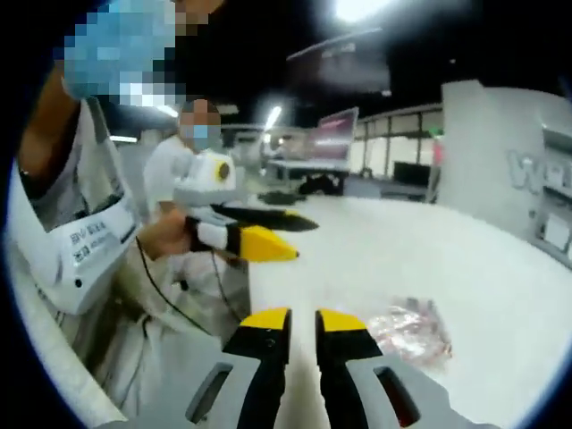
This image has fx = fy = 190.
How far is point [331, 323] from me, looking through this camera? In centimetres, please. Reply in plain English.
Answer: About 8.9 cm from the camera.
How far is the bag near [411, 327] from me, looking through this camera? In centimetres, please. Reply in plain English.
Answer: About 14.1 cm from the camera.
How far is point [391, 144] from me, looking through this camera? In centimetres, please. Reply in plain English.
Answer: About 365.1 cm from the camera.
How far is point [407, 247] from me, looking through this camera? In centimetres, please. Reply in plain English.
Answer: About 33.9 cm from the camera.
How far is point [438, 280] from me, looking through this camera? In centimetres, please. Reply in plain English.
Answer: About 22.1 cm from the camera.
How far is point [378, 233] from me, looking through this camera? In centimetres, please. Reply in plain English.
Answer: About 40.3 cm from the camera.
what is distance between the bag near [411, 327] and point [391, 144]
In centimetres, please. Reply in plain English.
Answer: The distance is about 444.9 cm.
distance from camera to point [433, 127]? In centimetres, please. Reply in plain English.
Answer: Somewhere near 249.4 cm.
